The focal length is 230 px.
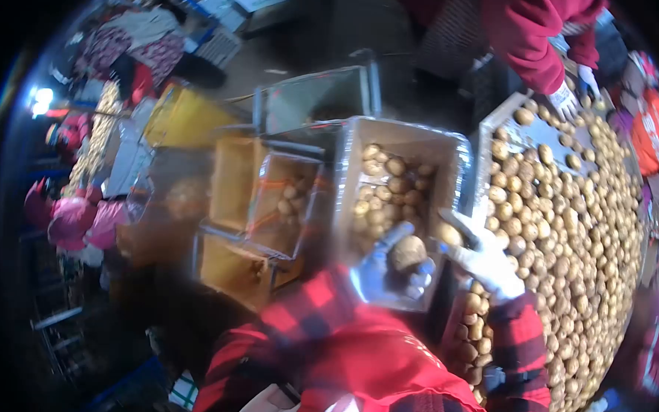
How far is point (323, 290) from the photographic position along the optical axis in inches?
13.06

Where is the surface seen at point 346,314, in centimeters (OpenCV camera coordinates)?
(2.4, 16.3, 31.9)

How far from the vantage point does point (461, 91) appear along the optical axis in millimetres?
951

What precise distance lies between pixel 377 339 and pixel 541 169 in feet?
1.75

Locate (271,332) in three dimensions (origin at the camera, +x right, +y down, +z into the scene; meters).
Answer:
(-0.092, 0.186, 0.299)

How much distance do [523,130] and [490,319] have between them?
0.48 m

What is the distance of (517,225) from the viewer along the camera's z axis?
38.3 centimetres

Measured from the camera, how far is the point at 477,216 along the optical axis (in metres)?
0.40

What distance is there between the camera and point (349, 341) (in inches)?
11.85

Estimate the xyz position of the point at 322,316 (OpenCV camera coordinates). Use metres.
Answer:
(-0.012, 0.167, 0.318)

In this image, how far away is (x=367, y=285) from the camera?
0.34m

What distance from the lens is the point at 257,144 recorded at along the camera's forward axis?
0.62 metres

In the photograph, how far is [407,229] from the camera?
0.31 meters

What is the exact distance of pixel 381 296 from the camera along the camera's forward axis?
13.02 inches
